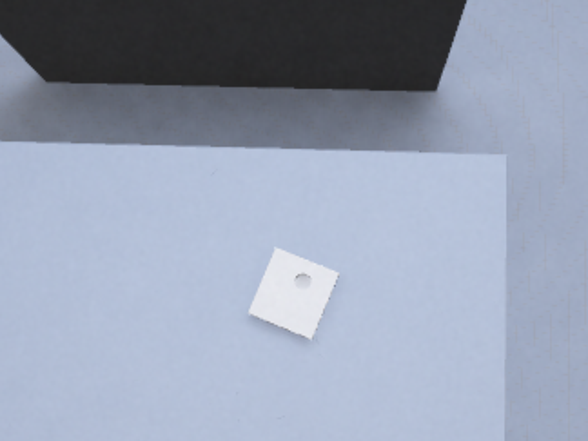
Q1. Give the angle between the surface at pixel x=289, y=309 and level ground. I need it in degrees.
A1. 0 deg.

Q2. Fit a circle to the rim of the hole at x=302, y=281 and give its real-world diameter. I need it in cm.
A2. 1.7 cm.

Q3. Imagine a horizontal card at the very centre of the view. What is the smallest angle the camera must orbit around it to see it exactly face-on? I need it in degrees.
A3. 12 deg.

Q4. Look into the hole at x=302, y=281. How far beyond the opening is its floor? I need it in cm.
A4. 0.9 cm.

